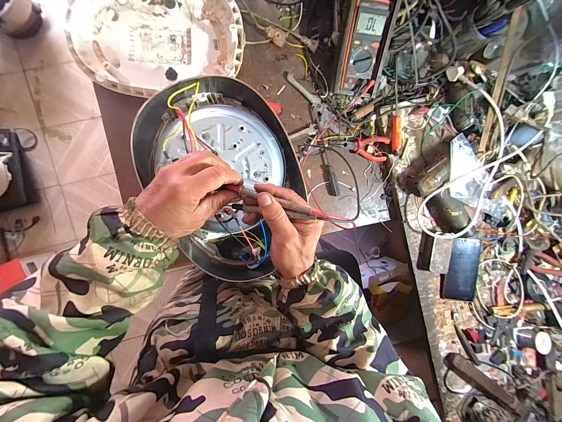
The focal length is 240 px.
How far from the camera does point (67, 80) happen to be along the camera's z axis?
46.62 inches

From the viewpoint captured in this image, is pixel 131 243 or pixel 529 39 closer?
pixel 131 243

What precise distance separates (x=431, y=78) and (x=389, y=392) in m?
0.691

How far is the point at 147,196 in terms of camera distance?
0.877ft

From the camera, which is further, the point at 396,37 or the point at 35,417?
the point at 396,37

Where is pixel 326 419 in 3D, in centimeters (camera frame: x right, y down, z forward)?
(4.6, 21.1, 24.7)

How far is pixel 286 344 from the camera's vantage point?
1.391ft

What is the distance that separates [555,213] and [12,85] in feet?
7.114

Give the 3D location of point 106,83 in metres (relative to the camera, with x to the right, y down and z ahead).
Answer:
(-0.353, -0.259, 0.494)

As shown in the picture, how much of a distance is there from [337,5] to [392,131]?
315 mm

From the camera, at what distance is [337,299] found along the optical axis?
0.303 meters

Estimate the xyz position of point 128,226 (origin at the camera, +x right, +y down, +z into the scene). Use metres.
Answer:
(-0.163, 0.017, 0.261)

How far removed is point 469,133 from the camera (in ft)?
2.023

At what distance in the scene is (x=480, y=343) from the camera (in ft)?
2.151

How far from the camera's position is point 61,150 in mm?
1201

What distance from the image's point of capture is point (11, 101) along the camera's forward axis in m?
1.162

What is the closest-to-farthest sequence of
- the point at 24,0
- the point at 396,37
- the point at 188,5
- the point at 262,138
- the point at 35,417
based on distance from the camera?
the point at 35,417 < the point at 262,138 < the point at 188,5 < the point at 396,37 < the point at 24,0

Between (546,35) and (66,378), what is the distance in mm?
1031

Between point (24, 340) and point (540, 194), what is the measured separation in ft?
3.426

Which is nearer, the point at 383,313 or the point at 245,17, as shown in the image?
the point at 245,17

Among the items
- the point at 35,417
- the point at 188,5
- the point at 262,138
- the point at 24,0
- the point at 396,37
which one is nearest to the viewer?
the point at 35,417

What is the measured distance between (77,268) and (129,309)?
0.072 m

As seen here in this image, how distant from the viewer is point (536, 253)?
65.8cm
